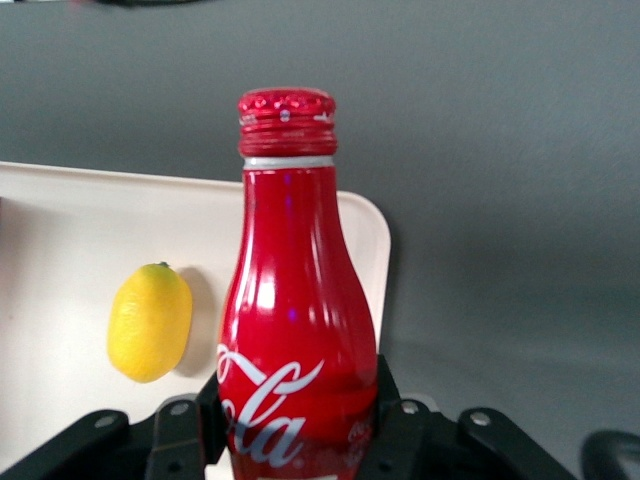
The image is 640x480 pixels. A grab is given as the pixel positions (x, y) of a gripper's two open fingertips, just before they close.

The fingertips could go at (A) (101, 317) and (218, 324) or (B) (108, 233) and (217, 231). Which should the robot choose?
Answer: A

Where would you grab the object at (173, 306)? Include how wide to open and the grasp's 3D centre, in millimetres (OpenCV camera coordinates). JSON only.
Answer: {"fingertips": [[151, 384], [164, 255]], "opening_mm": 90, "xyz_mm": [-115, 55, 266]}

